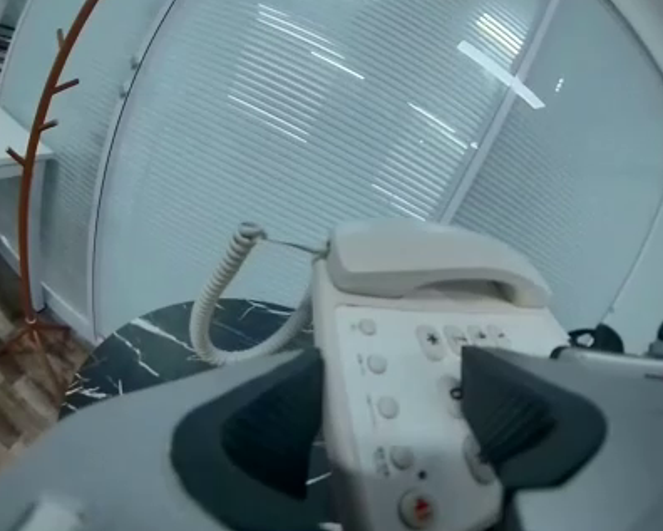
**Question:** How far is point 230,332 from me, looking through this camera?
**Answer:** Approximately 62.7 cm

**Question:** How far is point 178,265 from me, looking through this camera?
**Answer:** Approximately 82.8 cm

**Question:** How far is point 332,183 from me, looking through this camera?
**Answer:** Approximately 72.0 cm

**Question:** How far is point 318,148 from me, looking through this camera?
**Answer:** Approximately 68.2 cm

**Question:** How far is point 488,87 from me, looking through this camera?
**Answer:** Approximately 56.8 cm

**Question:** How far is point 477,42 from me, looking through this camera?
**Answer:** Approximately 51.2 cm

